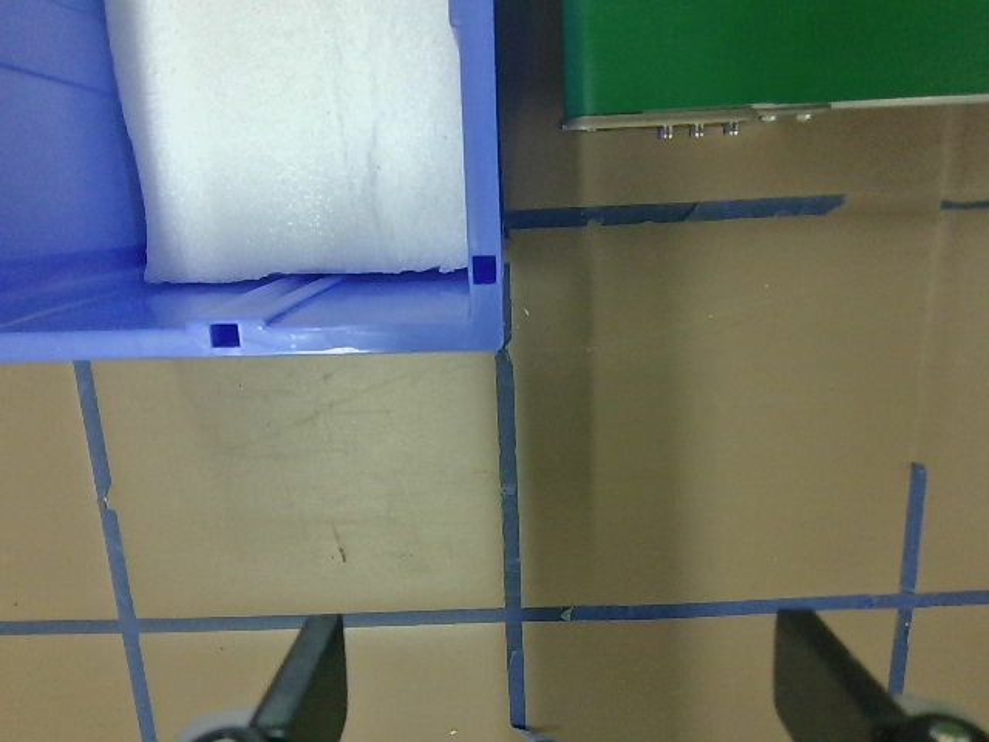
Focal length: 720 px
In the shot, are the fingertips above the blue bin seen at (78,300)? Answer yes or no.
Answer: no
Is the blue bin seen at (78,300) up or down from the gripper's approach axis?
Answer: up
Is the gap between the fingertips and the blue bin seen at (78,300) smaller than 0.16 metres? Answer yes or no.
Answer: no
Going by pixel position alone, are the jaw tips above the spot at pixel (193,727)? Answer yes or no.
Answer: yes
